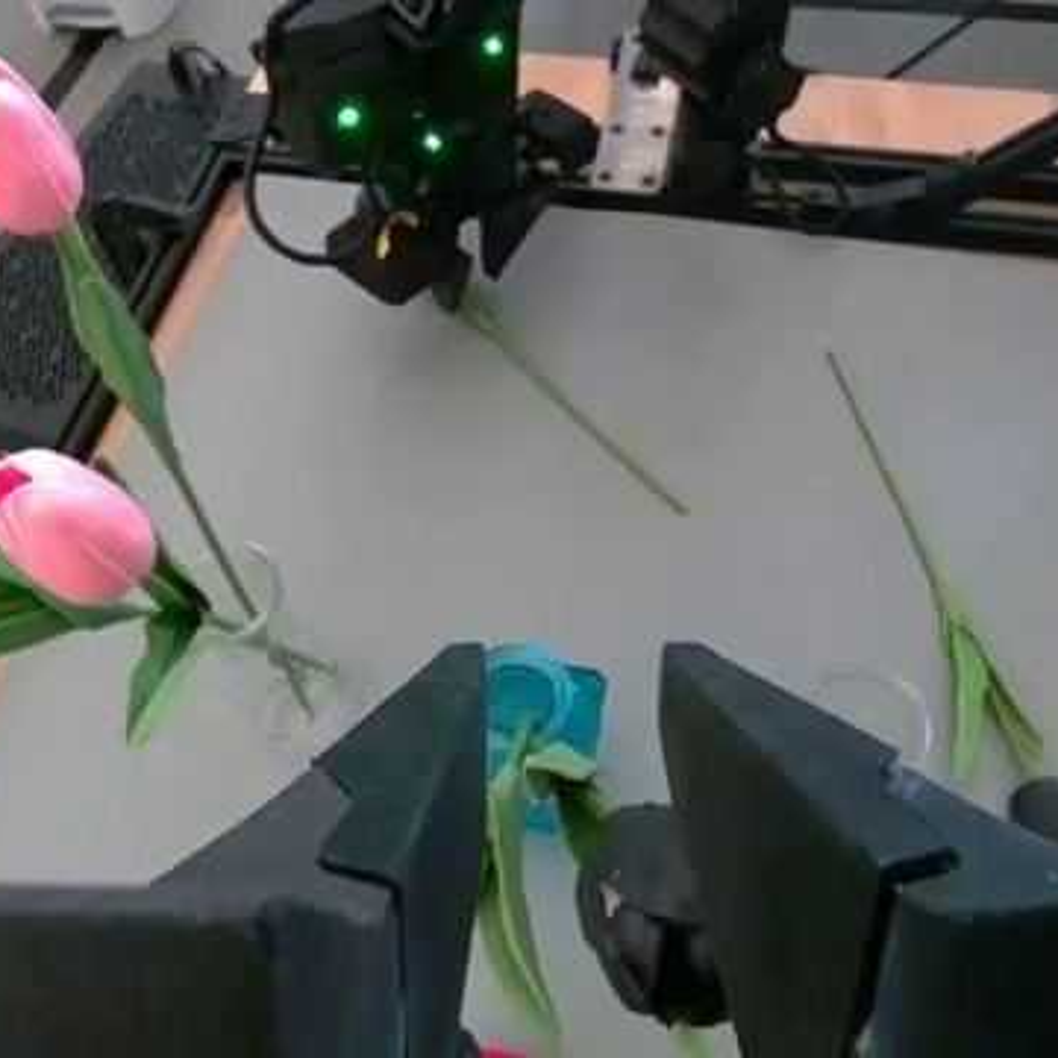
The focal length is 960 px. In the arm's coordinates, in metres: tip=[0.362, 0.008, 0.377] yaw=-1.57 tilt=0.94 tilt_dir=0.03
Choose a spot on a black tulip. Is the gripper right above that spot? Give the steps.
Black tulip: pixel (642, 918)
Going straight down, the gripper lands at: (549, 1055)
Gap right in the image ≈ 0.012 m
Gap up in the image ≈ -0.010 m, after correcting for the viewing angle (in raw pixels, the point is above the landing spot)
Image right, in the arm's axes = (cos(yaw), sin(yaw)) = (cos(-1.57), sin(-1.57)) = (0.001, -1.000)
Image up, in the arm's axes = (-sin(yaw), cos(yaw)) = (1.000, 0.001)
Move = gap right × image right + gap up × image up = 0.012 × (0.001, -1.000) + (-0.010) × (1.000, 0.001) = (-0.010, -0.012) m
New position = tip + move = (0.362, 0.008) + (-0.010, -0.012) = (0.352, -0.004) m
Length of the move = √((-0.010)² + (-0.012)²) = 0.016 m
Lined up (within 0.02 m)? 0.016 < 0.02, so yes
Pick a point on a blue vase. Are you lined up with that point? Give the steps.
Blue vase: pixel (530, 700)
Going straight down, the gripper lands at: (549, 1055)
Gap right in the image ≈ -0.005 m
Gap up in the image ≈ 0.114 m
Image right, in the arm's axes = (cos(yaw), sin(yaw)) = (cos(-1.57), sin(-1.57)) = (0.001, -1.000)
Image up, in the arm's axes = (-sin(yaw), cos(yaw)) = (1.000, 0.001)
Move = gap right × image right + gap up × image up = -0.005 × (0.001, -1.000) + 0.114 × (1.000, 0.001) = (0.114, 0.005) m
New position = tip + move = (0.362, 0.008) + (0.114, 0.005) = (0.476, 0.013) m
Length of the move = √(0.114² + 0.005²) = 0.114 m
Lined up (within 0.02 m)? 0.114 ≥ 0.02, so no
